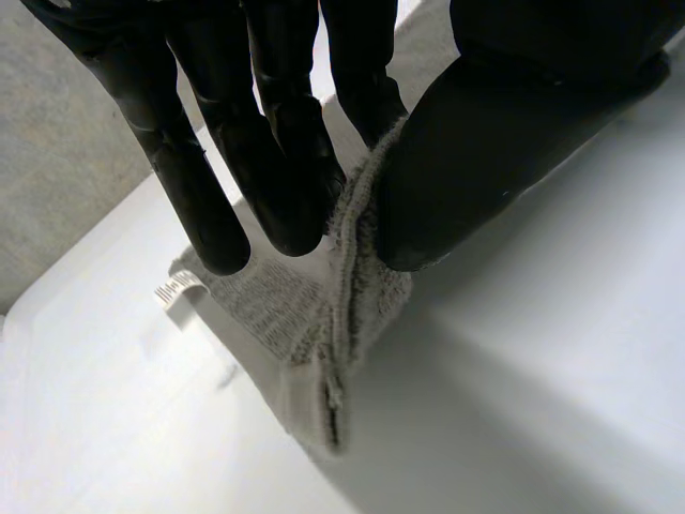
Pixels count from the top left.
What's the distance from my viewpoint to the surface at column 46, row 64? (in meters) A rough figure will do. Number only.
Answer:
0.61
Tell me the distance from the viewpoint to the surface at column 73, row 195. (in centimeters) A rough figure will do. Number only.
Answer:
68
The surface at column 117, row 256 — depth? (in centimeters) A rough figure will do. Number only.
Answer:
57
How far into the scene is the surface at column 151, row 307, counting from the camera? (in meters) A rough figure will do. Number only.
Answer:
0.43
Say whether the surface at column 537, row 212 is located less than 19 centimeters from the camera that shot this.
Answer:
No.
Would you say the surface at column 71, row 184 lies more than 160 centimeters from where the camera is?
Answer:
No.
